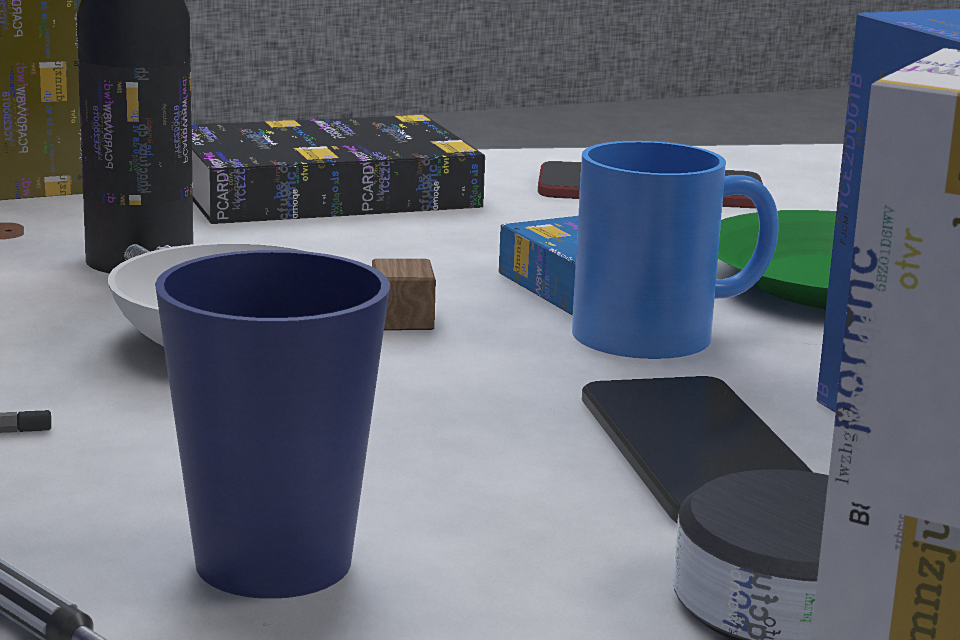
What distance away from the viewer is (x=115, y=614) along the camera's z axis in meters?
0.606

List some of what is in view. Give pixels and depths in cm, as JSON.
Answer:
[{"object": "book", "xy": [332, 168], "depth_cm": 108.6}, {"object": "block", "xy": [409, 293], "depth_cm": 89.0}]

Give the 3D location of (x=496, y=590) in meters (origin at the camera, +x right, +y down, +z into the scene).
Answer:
(0.006, 0.097, 0.633)

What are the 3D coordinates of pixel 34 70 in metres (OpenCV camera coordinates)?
(-0.274, -0.154, 1.087)

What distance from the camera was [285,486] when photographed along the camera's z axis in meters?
0.602

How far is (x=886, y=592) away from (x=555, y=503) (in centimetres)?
24.3

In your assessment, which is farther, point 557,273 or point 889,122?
point 557,273

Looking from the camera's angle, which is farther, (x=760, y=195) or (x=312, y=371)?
(x=760, y=195)

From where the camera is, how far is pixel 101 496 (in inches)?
27.40

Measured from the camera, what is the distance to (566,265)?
3.042 feet

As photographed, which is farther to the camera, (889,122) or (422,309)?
(422,309)

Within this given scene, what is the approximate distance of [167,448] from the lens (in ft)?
2.439

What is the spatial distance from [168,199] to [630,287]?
0.268 metres

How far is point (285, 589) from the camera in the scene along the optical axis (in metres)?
0.620

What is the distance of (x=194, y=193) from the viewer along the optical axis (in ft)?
3.679

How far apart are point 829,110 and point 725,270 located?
388.6 cm

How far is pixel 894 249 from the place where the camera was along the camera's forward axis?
0.449m

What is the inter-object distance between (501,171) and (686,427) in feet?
1.595
